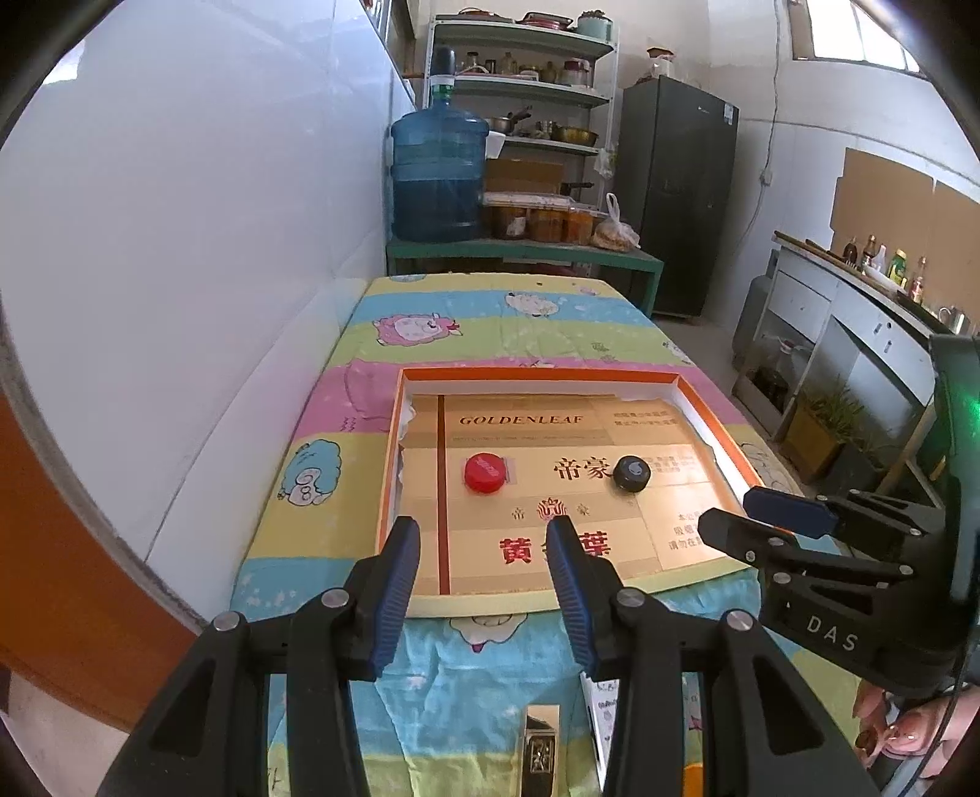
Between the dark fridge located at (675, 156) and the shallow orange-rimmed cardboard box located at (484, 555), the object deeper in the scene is the dark fridge.
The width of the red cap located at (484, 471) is 1 in.
